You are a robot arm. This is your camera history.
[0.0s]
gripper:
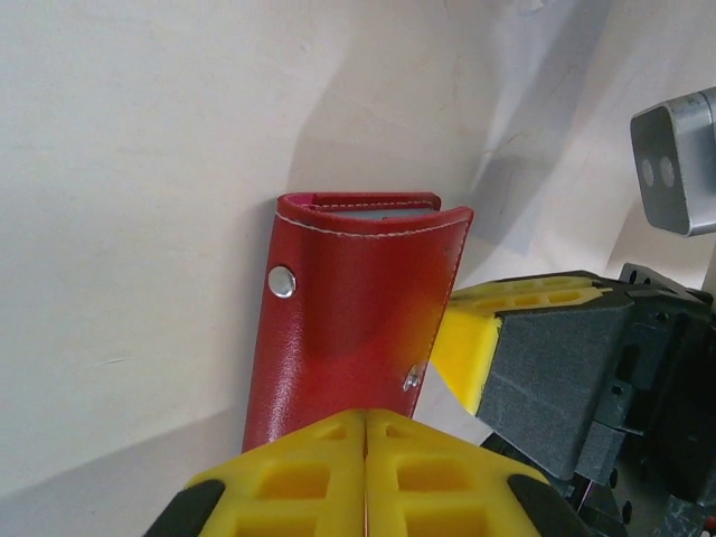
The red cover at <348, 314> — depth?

97 mm

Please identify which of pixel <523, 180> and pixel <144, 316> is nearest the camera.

Pixel <144, 316>

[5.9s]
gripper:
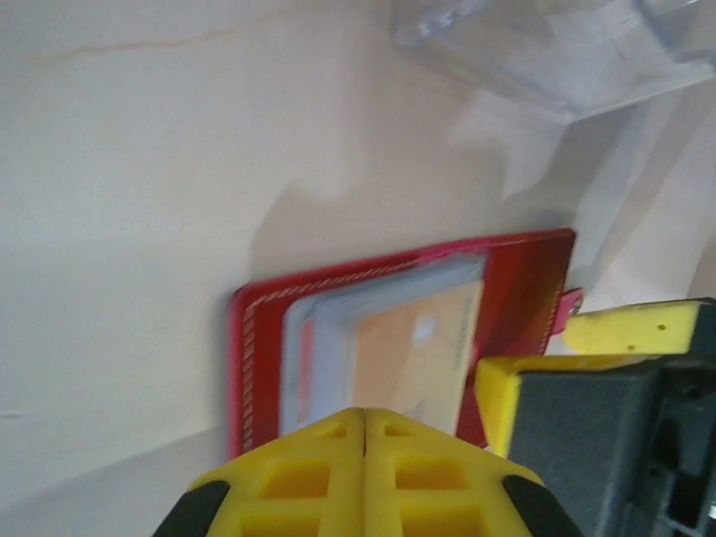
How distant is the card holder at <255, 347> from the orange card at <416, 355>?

58 mm

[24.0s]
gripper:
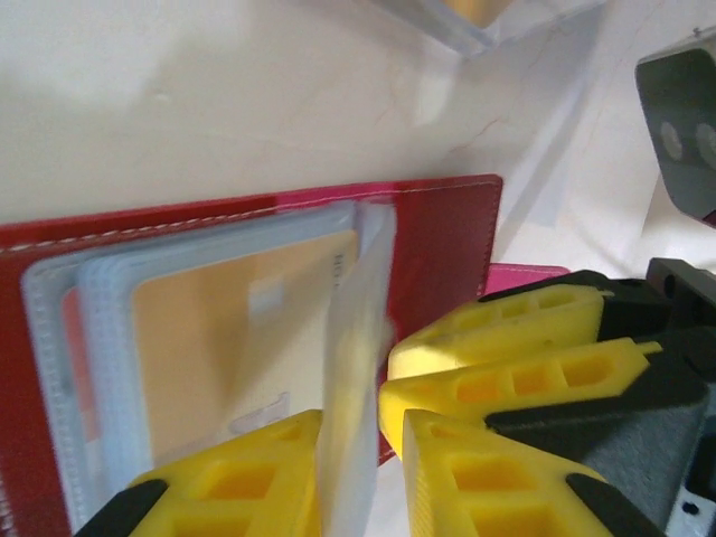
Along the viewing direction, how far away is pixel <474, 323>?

137 mm

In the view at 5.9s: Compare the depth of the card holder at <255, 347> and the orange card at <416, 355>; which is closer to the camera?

The card holder

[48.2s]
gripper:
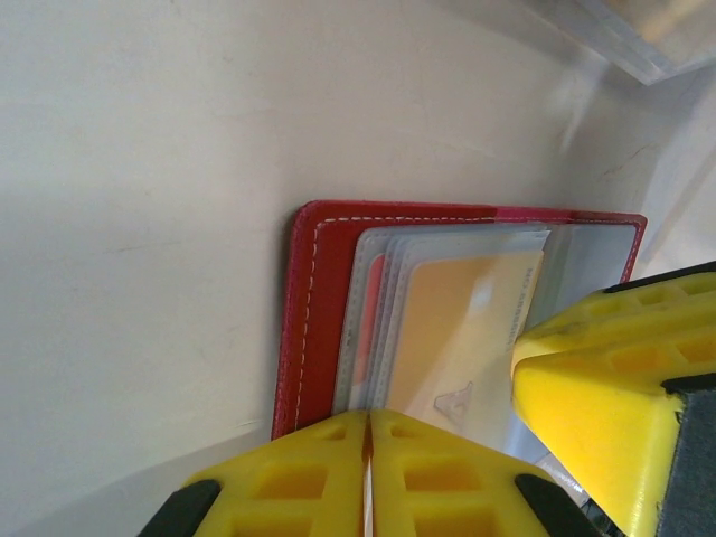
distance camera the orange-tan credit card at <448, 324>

103 mm

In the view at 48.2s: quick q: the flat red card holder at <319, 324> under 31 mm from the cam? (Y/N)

N

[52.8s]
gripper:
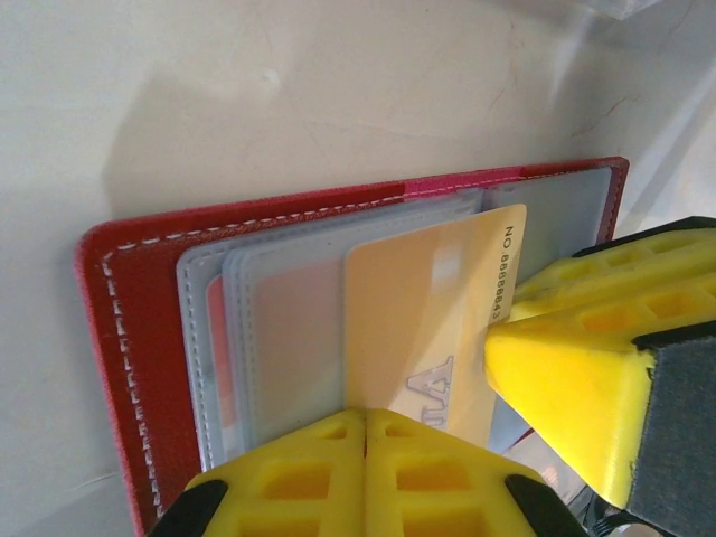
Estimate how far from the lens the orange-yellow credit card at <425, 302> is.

96 mm

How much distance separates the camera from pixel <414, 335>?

97 mm

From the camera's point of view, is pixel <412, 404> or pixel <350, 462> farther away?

Pixel <412, 404>

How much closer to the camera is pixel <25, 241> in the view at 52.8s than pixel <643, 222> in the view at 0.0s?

542 mm

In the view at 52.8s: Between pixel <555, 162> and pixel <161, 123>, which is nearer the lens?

Pixel <161, 123>

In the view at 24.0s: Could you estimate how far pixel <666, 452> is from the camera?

80 mm

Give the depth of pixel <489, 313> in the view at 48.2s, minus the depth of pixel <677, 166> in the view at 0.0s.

-21 mm

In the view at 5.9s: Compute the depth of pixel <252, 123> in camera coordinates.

83 mm

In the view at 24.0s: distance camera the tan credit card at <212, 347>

82 mm

